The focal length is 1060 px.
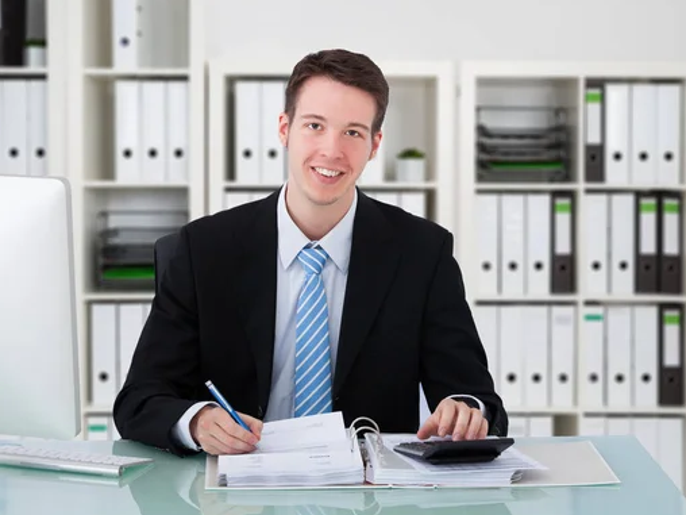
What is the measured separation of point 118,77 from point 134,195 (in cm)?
44

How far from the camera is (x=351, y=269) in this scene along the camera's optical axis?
6.58ft

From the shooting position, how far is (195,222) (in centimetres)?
207

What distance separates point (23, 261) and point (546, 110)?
2849mm

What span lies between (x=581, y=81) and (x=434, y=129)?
1.74 feet

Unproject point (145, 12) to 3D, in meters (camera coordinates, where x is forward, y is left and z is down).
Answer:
(3.79, 0.70, -0.87)

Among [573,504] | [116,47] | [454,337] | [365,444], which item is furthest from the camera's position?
[116,47]

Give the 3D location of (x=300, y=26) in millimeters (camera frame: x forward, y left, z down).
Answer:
(4008, 160, -870)

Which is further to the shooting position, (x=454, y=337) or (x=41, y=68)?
(x=41, y=68)

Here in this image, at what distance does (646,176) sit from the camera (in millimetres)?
3695

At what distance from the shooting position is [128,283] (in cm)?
372

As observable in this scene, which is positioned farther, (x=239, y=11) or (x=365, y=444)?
(x=239, y=11)

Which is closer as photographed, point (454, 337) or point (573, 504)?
point (573, 504)

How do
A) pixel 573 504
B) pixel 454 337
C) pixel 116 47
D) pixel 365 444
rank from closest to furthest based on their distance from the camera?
pixel 573 504 < pixel 365 444 < pixel 454 337 < pixel 116 47

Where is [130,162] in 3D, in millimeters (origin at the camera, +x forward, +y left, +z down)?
(3662, 733, -326)

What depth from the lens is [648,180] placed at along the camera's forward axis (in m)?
3.69

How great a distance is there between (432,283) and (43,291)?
33.6 inches

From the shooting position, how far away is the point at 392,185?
12.1 feet

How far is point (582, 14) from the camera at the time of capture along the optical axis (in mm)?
4040

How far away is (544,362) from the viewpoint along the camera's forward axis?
3.70 meters

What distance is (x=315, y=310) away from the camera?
1.96 metres

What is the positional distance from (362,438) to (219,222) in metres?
0.54

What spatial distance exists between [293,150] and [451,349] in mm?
478
